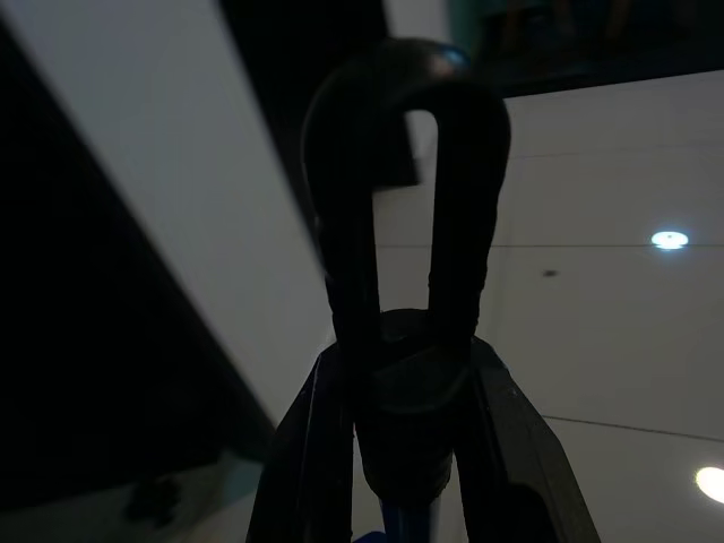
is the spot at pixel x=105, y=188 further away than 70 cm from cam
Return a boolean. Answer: False
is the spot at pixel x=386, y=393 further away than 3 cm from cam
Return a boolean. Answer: True
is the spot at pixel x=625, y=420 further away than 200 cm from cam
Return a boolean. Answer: False
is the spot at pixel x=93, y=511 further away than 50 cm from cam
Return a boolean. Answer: True
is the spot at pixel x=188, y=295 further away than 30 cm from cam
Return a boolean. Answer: True
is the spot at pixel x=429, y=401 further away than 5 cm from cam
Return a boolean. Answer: True
